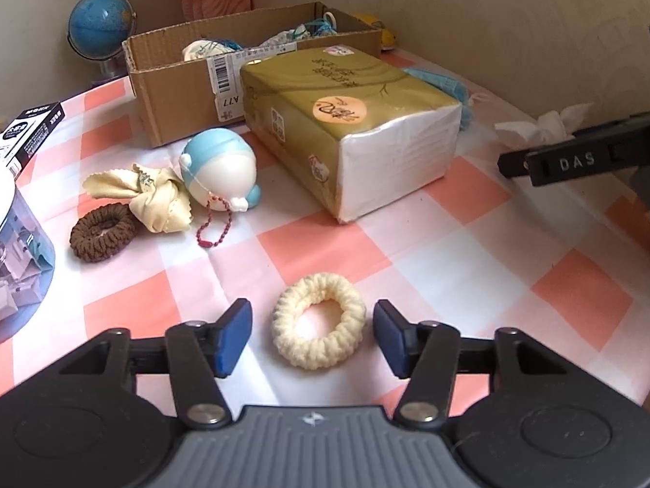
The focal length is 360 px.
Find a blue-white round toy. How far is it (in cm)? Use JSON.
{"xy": [218, 169], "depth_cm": 19.6}
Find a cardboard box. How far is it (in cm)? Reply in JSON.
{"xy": [180, 94], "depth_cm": 25.3}
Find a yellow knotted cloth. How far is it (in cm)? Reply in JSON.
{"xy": [146, 198], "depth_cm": 19.4}
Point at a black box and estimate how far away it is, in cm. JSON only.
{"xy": [25, 132], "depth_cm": 29.0}
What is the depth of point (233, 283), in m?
0.183
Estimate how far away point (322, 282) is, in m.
0.164
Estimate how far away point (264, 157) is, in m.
0.263
